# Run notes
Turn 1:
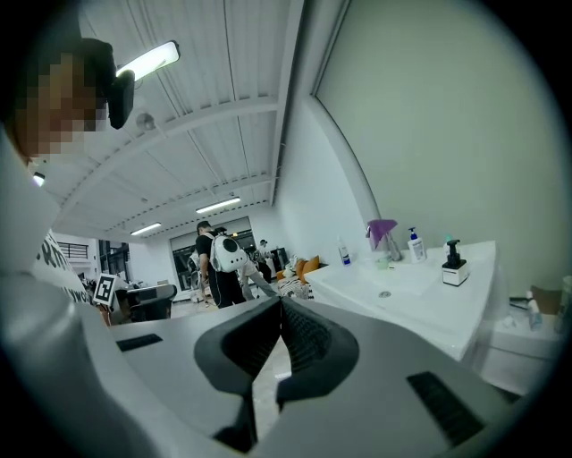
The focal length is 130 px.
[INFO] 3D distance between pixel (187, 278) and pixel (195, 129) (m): 4.40
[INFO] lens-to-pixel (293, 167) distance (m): 2.04
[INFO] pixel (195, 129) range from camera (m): 1.38
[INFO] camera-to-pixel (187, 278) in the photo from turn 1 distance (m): 3.88
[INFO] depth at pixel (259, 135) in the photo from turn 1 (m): 1.91
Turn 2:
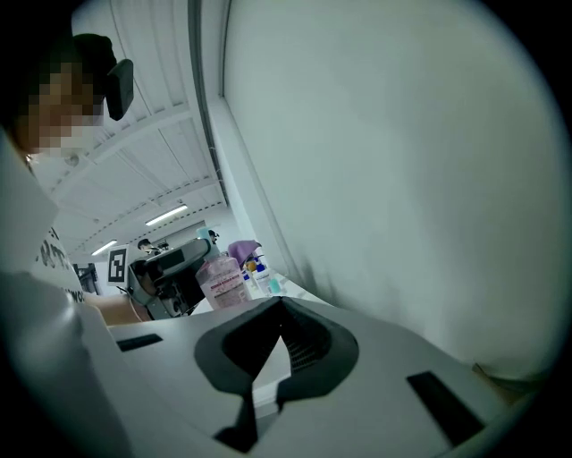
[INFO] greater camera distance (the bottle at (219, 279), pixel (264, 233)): pixel (264, 233)
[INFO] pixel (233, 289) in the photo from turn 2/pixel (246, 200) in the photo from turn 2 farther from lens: pixel (246, 200) in the photo from turn 2
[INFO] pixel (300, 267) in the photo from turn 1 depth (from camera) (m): 2.41
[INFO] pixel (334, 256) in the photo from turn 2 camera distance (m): 0.49
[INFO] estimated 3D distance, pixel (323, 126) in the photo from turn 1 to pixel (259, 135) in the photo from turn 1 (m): 1.31
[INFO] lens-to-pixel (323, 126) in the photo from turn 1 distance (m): 1.03
